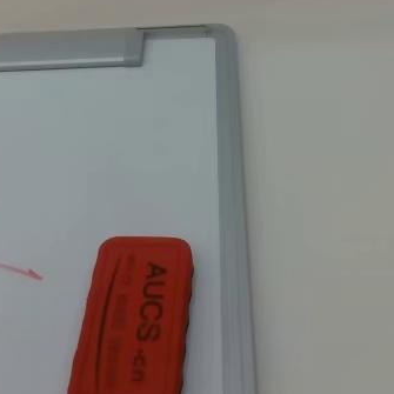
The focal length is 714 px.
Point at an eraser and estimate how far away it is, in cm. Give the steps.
Position in the image: (133, 326)
Endpoints: (82, 323), (186, 334)
Size in pixels = √((186 - 82)² + (334 - 323)²) = 105 px
Real size ≈ 5.7 cm
Distance from the camera = focal length · real size / size in pixels = 714 · 5.7 / 105 = 38.8 cm
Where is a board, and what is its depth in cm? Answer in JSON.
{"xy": [51, 138], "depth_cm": 52.0}
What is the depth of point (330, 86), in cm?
54.3
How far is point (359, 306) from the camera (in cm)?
41.6
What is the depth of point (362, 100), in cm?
53.0
